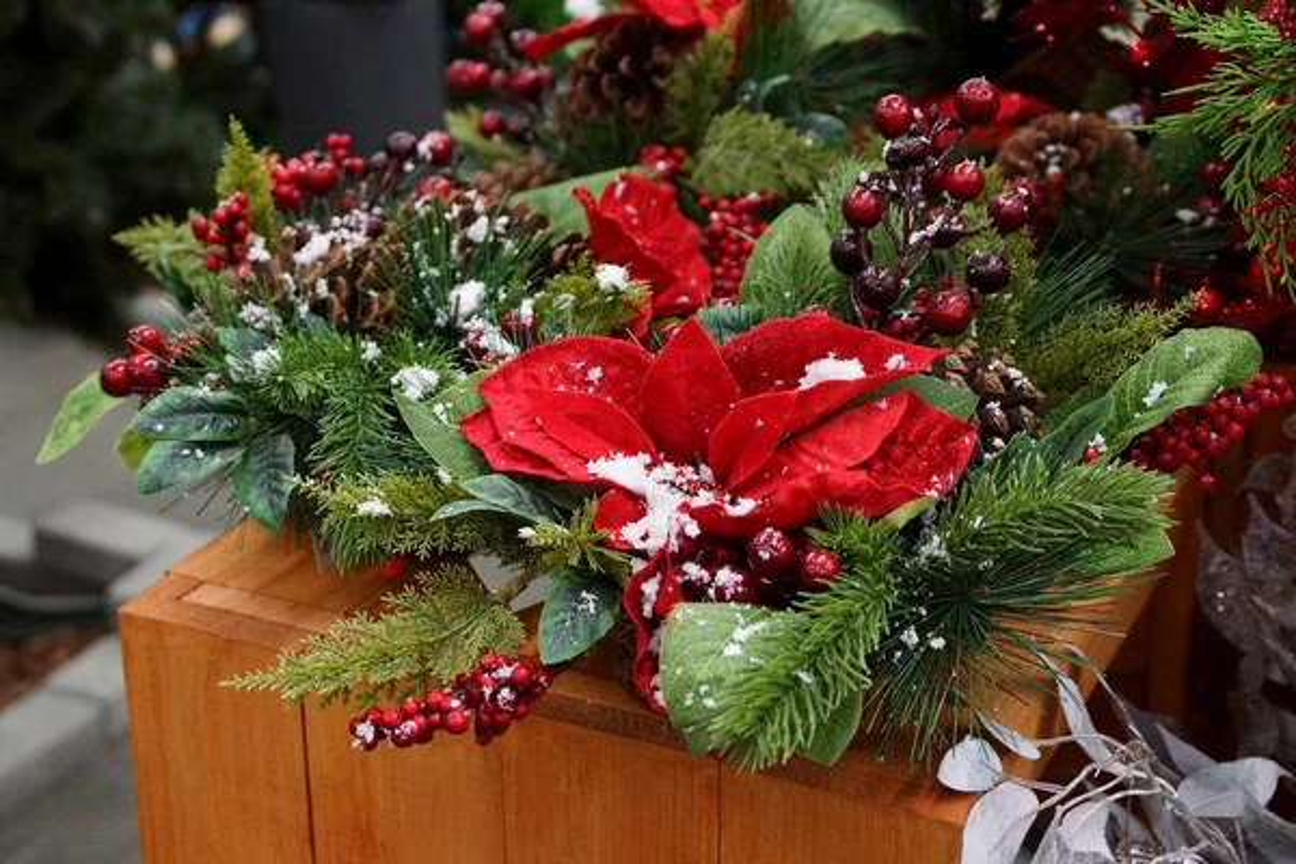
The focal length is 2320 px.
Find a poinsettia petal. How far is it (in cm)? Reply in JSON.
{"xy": [819, 363], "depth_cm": 94.6}
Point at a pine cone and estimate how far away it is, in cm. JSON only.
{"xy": [1070, 154], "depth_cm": 118.2}
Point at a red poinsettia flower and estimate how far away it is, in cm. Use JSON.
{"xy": [718, 439], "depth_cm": 93.5}
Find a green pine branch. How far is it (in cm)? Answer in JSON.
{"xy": [398, 644], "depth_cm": 92.1}
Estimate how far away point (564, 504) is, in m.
0.950
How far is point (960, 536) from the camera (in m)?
0.901
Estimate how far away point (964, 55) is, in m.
1.333
